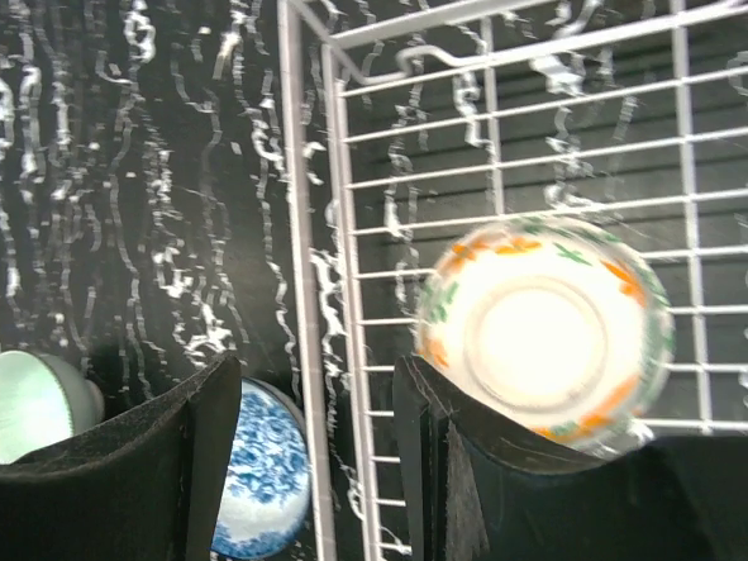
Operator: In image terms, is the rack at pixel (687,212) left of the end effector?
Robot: No.
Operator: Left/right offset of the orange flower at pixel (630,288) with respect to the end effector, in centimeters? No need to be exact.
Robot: right 13
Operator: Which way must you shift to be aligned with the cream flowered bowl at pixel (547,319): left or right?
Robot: right
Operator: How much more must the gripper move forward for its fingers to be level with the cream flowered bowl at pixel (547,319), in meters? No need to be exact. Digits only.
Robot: 0.04
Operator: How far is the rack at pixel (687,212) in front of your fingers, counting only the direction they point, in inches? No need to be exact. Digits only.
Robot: 5
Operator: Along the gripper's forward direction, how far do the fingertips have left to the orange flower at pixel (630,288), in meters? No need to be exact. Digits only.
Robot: 0.05
